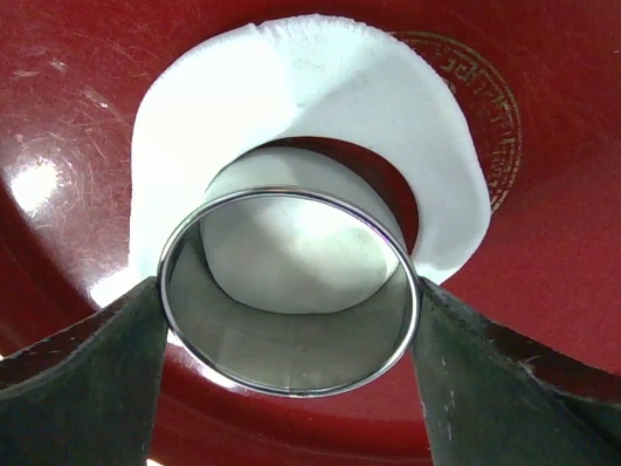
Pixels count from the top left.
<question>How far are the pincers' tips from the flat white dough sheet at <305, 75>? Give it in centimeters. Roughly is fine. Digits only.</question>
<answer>6</answer>
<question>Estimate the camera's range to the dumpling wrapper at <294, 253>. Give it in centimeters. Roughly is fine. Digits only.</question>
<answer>16</answer>
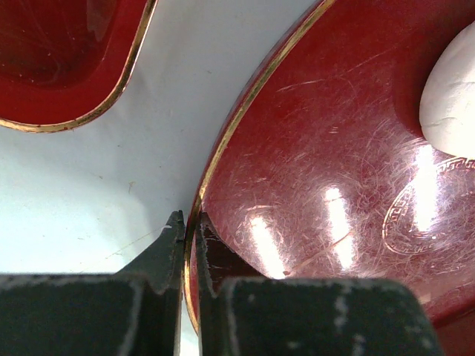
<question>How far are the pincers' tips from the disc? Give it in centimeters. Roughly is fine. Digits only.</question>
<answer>12</answer>
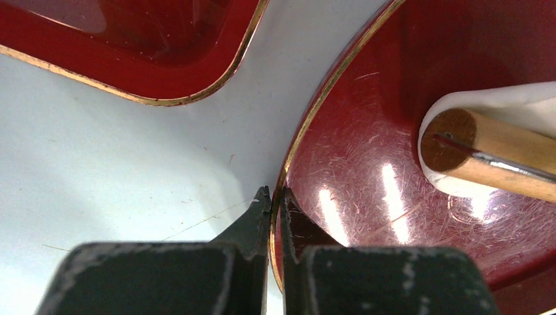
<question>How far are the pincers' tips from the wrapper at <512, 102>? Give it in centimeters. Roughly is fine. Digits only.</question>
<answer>12</answer>
